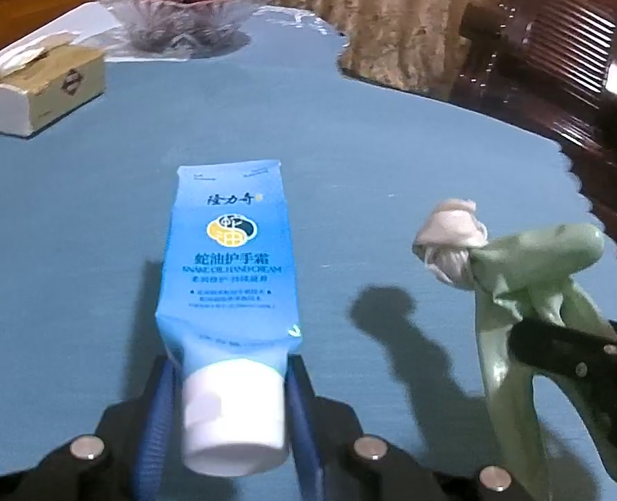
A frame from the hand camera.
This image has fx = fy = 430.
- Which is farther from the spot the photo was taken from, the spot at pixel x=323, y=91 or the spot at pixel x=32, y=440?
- the spot at pixel x=323, y=91
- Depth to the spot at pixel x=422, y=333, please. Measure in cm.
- 23.6 cm
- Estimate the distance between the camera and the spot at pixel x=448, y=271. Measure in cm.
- 18.4 cm
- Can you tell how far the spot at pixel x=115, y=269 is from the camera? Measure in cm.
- 22.9 cm
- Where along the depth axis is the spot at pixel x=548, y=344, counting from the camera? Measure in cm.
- 13.8 cm
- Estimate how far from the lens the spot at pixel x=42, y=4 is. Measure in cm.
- 93.6 cm
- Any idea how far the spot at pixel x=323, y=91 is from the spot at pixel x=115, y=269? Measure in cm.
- 33.4 cm
